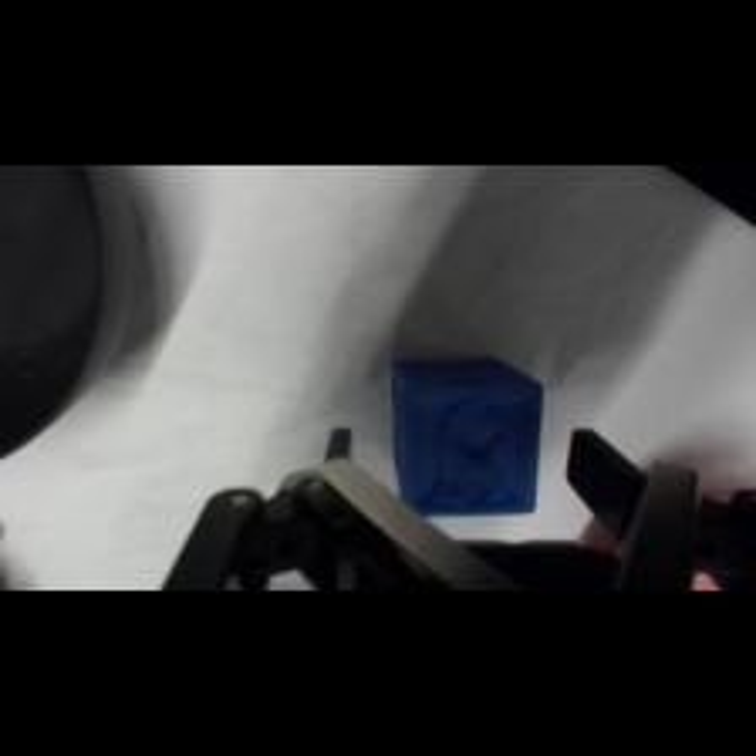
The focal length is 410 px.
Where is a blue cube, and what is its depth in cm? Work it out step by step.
Location: (467, 433)
Edges: (396, 438), (538, 438)
Size in the image = 538 − 396 = 142 px
True size ≈ 5.6 cm
Distance = focal length × true size / size in the image = 410 × 5.6 / 142 = 16.2 cm
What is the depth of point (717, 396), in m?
0.211
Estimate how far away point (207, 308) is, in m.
0.196
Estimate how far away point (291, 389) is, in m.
0.205
